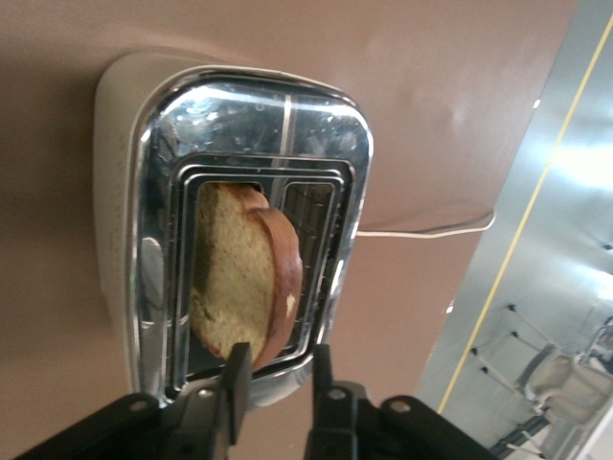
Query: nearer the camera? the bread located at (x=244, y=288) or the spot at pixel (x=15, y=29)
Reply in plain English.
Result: Between the bread located at (x=244, y=288) and the spot at pixel (x=15, y=29), the lens is nearest to the bread located at (x=244, y=288).
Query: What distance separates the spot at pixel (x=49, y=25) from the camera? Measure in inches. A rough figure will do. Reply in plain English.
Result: Measured from the camera, the spot at pixel (x=49, y=25) is 11 inches away.
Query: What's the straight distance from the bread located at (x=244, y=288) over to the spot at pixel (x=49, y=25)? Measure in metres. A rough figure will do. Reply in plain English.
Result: The Euclidean distance from the bread located at (x=244, y=288) to the spot at pixel (x=49, y=25) measures 0.25 metres.
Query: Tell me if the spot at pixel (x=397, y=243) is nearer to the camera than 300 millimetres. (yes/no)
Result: no
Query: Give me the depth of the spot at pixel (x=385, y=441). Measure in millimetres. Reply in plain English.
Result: In camera coordinates, the spot at pixel (x=385, y=441) has a depth of 104 millimetres.
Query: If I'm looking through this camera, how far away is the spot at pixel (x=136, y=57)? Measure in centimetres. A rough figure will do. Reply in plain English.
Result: The spot at pixel (x=136, y=57) has a depth from the camera of 28 centimetres.
